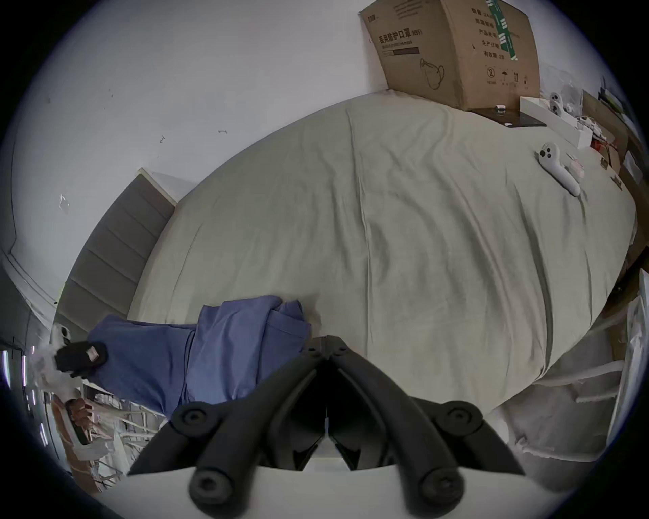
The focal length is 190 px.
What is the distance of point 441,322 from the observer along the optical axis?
0.517ft

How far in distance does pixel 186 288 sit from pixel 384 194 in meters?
0.456

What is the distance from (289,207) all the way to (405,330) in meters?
0.291

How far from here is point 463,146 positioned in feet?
0.901

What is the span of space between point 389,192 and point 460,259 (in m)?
0.152

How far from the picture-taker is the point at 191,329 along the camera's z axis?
281 millimetres

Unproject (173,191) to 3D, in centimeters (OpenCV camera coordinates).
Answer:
(-100.0, -45.8, 96.7)

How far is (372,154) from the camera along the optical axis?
356mm

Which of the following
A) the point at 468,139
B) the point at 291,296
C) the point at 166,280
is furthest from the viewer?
the point at 166,280

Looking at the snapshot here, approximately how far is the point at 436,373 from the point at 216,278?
0.376m

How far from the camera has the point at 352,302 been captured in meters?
0.207

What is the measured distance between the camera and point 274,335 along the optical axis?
20.0 cm

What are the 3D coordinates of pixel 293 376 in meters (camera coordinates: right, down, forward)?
(-0.012, 0.046, 0.066)

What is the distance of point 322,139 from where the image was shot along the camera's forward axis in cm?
50.4

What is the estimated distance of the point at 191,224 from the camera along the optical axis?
571 mm

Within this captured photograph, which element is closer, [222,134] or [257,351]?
[257,351]

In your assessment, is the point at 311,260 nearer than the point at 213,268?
Yes

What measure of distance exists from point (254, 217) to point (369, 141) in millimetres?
325

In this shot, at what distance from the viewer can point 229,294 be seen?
0.962 ft

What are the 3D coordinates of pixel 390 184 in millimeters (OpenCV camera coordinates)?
(107, -122, 285)

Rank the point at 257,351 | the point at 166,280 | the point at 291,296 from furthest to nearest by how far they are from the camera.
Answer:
the point at 166,280
the point at 291,296
the point at 257,351

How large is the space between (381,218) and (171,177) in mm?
1320

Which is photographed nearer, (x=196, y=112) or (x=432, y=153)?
(x=432, y=153)
